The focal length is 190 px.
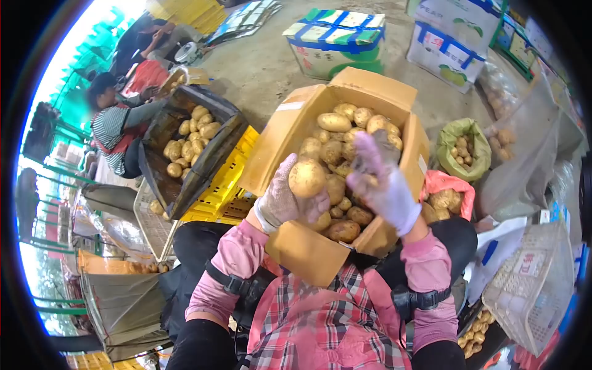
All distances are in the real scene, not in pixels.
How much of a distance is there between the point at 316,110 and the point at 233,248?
19.76 inches

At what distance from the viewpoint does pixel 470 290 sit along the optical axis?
18.59 inches

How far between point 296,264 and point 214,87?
1.506 m

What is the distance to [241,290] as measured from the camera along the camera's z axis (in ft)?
1.100

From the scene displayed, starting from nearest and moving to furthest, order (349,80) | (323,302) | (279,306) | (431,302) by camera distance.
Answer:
(431,302) → (323,302) → (279,306) → (349,80)

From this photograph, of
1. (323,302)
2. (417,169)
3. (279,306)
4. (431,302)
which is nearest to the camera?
(431,302)

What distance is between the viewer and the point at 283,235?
48.8cm

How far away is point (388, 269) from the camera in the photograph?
0.403 metres

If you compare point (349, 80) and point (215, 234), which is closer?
point (215, 234)

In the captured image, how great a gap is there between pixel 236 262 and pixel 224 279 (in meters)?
0.043

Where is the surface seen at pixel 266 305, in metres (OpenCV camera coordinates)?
(-0.094, 0.263, 0.413)

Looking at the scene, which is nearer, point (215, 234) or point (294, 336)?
point (294, 336)

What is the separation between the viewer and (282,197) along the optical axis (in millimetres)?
316

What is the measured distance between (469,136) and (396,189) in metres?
0.758

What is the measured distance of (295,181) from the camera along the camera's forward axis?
0.925 feet

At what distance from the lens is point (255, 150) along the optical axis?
2.016 feet

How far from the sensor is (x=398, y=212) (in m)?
0.255

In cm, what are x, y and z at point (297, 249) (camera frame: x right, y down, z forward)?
(-1.8, 12.9, 47.7)

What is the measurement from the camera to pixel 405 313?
271mm

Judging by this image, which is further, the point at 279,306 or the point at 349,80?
the point at 349,80

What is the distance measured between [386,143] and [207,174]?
1.805 ft

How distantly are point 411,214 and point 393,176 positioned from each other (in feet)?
0.209

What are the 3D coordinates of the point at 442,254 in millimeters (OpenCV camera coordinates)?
(225, 89, 239)
